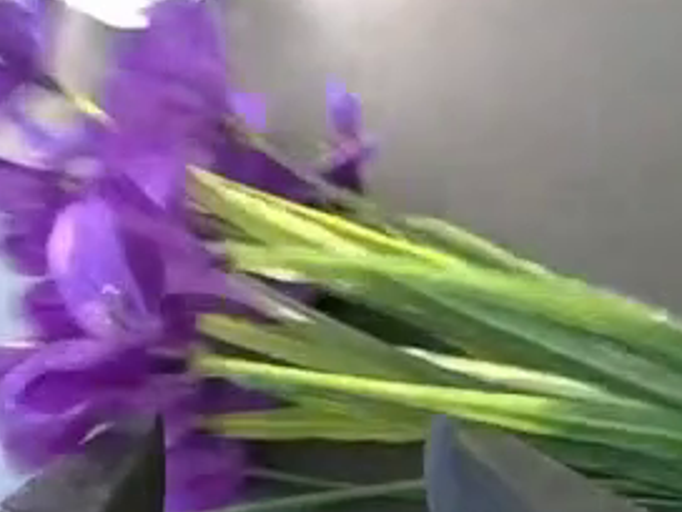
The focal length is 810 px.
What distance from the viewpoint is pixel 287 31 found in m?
0.221

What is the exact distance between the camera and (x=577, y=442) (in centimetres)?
13.8

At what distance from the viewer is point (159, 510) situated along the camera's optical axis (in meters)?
0.094

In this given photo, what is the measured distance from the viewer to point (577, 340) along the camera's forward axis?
143mm

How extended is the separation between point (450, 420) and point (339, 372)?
0.050m

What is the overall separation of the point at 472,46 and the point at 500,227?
0.167 ft

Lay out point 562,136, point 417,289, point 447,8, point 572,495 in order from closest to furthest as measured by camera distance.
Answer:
point 572,495
point 417,289
point 562,136
point 447,8

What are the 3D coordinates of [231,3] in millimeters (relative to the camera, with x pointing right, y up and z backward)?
(-32, 72, -236)

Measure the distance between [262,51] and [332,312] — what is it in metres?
0.091

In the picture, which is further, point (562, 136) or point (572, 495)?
point (562, 136)

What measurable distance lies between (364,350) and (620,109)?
74 mm

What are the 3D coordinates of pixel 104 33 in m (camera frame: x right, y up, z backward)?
(-0.073, 0.069, -0.248)

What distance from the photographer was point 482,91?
19.0 centimetres

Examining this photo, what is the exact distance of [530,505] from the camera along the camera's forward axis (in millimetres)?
79

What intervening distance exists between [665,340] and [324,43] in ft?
0.382

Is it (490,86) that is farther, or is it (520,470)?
(490,86)

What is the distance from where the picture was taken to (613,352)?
14.1cm

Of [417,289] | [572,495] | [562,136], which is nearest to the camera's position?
[572,495]

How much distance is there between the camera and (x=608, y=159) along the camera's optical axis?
0.171 meters

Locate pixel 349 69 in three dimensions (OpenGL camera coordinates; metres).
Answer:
(0.001, 0.046, -0.207)

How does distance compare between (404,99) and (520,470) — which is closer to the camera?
(520,470)

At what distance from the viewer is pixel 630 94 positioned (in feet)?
0.580

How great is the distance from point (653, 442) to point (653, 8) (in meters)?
0.099
